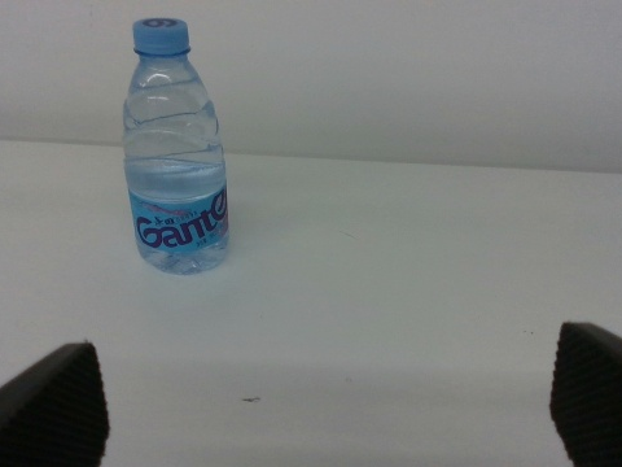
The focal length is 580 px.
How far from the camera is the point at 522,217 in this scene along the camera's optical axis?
51.8 cm

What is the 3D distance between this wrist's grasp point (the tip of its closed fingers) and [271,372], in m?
0.227

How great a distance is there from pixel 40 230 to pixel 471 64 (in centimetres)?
43.5

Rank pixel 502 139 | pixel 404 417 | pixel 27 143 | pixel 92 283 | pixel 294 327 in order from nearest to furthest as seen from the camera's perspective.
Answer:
pixel 404 417
pixel 294 327
pixel 92 283
pixel 27 143
pixel 502 139

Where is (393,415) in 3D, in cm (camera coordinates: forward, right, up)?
(31.9, 4.5, -9.9)

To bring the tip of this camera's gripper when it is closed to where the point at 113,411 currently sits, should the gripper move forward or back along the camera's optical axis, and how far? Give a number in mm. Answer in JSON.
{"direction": "forward", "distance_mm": 190}

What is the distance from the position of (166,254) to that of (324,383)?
0.442 feet

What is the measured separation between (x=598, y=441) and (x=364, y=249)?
1.165ft

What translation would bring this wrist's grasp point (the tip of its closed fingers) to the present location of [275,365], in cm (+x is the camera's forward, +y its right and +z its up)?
(22.6, -2.6, -4.5)

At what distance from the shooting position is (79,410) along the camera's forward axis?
4.33 inches

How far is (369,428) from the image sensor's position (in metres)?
0.310

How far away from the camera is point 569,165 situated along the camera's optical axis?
2.182 feet

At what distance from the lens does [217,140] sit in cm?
38.6

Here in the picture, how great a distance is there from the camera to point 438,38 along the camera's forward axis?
587 millimetres

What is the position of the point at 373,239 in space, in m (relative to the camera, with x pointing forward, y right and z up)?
(0.469, 0.050, -0.005)

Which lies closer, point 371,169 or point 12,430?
point 12,430

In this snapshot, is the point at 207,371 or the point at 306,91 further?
the point at 306,91

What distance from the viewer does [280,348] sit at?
14.05 inches

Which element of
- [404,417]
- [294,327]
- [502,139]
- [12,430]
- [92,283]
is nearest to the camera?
[12,430]

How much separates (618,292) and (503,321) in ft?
0.337

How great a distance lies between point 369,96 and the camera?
2.028 ft

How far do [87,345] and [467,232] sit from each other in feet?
1.351

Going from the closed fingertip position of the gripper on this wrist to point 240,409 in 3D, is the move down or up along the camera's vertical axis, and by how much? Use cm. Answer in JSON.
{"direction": "down", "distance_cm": 6.2}

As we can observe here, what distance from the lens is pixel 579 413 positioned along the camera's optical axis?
0.109 meters

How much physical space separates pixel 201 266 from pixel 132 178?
0.247ft

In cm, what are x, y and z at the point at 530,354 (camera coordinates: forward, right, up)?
(36.7, 13.6, -7.5)
